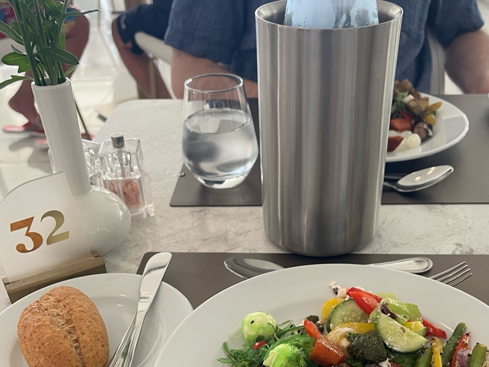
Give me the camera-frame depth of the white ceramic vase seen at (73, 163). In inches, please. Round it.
About 28 in

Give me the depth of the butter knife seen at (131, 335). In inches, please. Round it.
About 25 in

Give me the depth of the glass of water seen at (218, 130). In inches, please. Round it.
About 32 in

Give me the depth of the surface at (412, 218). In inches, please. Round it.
About 32 in

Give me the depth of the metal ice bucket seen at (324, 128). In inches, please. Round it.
About 26 in

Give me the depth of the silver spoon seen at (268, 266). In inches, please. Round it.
About 28 in

